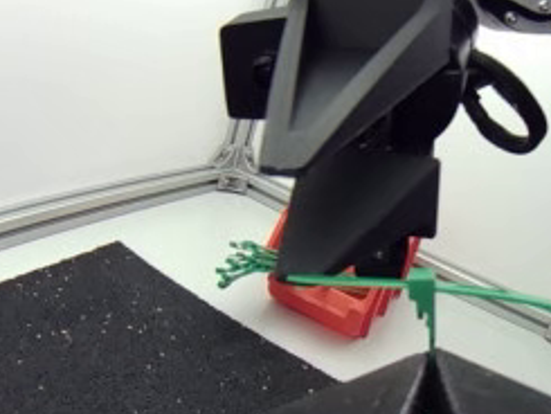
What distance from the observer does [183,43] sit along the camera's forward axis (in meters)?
0.794

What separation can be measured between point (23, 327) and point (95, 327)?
0.257 feet

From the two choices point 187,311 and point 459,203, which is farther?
point 459,203

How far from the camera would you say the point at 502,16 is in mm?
234

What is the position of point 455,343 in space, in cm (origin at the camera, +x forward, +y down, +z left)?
(64.6, 18.7, -24.0)

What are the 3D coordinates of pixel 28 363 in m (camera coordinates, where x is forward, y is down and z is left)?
(0.419, 0.134, 0.238)

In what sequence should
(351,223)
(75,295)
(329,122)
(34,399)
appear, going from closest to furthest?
(329,122) → (351,223) → (34,399) → (75,295)

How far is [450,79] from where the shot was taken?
6.64 inches

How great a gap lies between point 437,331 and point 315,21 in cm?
60.2

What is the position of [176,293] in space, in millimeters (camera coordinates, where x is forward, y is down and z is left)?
(592, 99, 120)

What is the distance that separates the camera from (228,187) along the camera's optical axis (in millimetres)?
973

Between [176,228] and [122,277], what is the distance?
0.645 feet

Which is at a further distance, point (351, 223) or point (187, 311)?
point (187, 311)

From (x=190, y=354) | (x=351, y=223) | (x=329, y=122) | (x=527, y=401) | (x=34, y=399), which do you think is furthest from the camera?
(x=190, y=354)

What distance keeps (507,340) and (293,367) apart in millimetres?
361

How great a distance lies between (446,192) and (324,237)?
712 millimetres

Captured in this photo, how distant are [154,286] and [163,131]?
0.339 m

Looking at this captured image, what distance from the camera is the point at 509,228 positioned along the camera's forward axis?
75.4cm

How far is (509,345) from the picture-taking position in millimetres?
667

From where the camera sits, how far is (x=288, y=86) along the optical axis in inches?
5.15

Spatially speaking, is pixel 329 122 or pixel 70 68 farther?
pixel 70 68

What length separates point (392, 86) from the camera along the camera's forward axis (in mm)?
129

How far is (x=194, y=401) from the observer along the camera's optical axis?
43.5 centimetres
